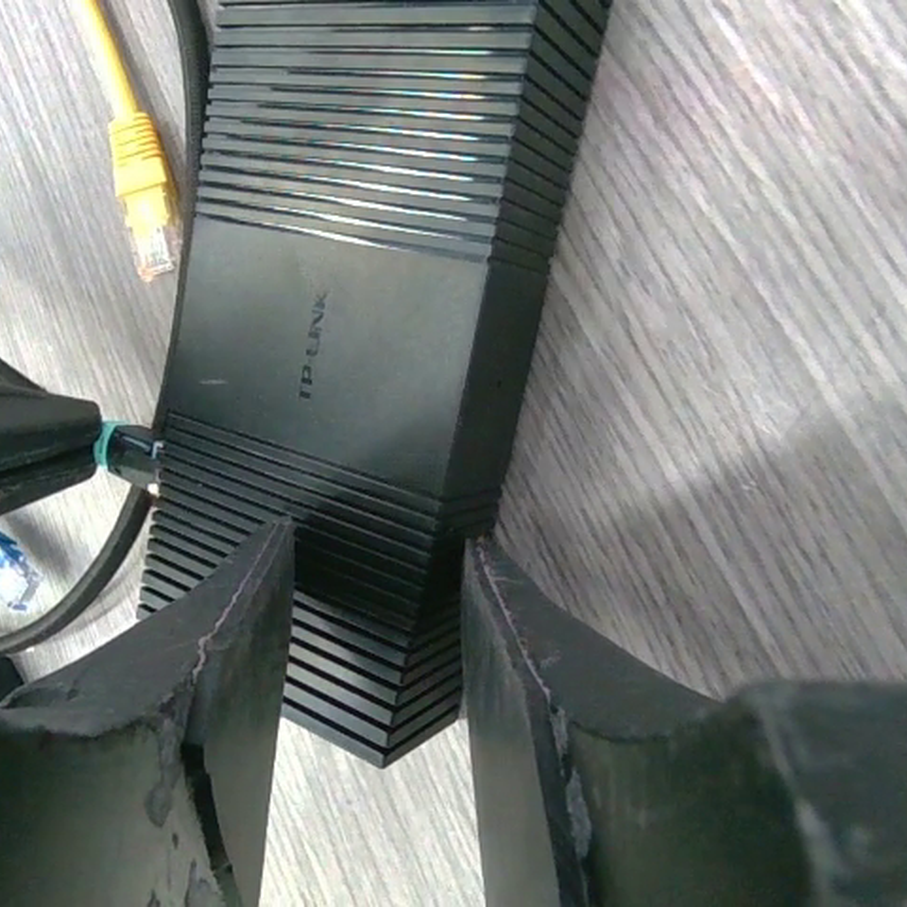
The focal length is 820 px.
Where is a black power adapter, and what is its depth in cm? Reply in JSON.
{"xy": [395, 108], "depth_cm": 13.2}
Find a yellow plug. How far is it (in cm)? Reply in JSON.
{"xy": [135, 140], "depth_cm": 20.5}
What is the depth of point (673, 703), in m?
0.074
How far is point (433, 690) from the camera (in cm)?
15.1
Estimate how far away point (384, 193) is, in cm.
13.5
